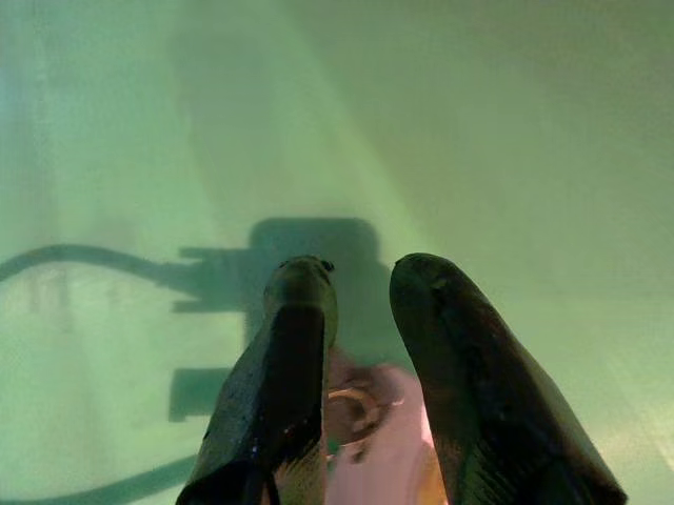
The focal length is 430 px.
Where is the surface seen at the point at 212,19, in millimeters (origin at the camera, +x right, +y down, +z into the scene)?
(-56, -101, 186)

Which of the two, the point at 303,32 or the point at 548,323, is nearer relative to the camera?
the point at 548,323

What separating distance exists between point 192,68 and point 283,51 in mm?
39

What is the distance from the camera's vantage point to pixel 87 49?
171mm

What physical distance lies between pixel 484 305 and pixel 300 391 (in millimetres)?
37

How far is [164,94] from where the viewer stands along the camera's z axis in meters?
0.165

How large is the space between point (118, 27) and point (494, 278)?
7.16 inches

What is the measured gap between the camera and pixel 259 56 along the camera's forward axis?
18.0 cm

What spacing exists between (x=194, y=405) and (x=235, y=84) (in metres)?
0.122

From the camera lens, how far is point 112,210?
0.141 meters

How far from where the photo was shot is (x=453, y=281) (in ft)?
0.271

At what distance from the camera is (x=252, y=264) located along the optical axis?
5.48 inches

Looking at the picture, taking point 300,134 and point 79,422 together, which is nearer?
point 79,422

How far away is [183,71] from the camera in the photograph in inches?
6.74

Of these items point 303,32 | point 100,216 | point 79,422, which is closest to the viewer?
point 79,422

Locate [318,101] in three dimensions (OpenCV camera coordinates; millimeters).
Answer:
(-9, -60, 172)

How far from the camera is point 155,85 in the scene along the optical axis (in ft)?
0.546
